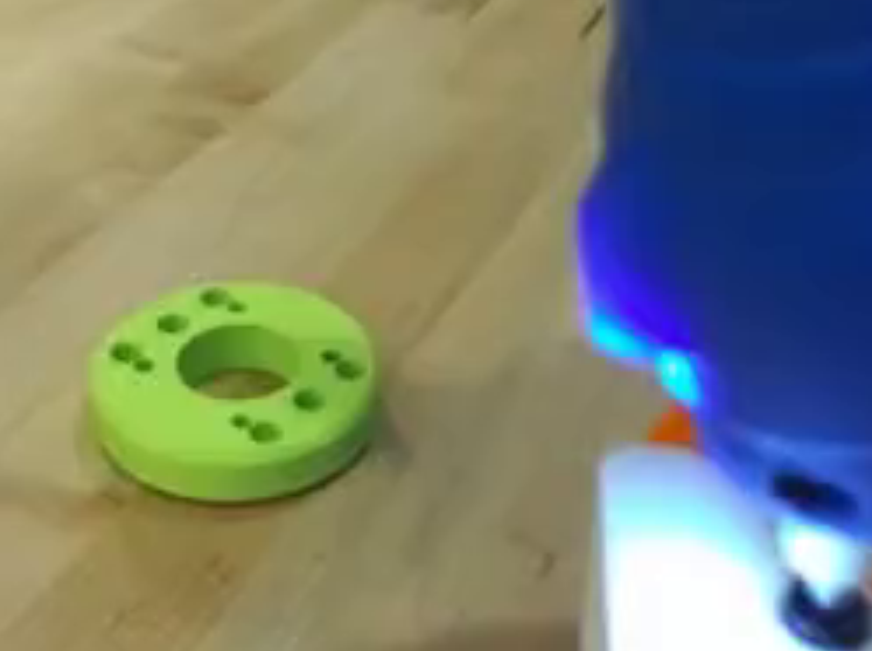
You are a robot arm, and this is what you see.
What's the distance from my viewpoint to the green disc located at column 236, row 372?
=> About 42 cm.
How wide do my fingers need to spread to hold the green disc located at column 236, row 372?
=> Looks like 8 cm.
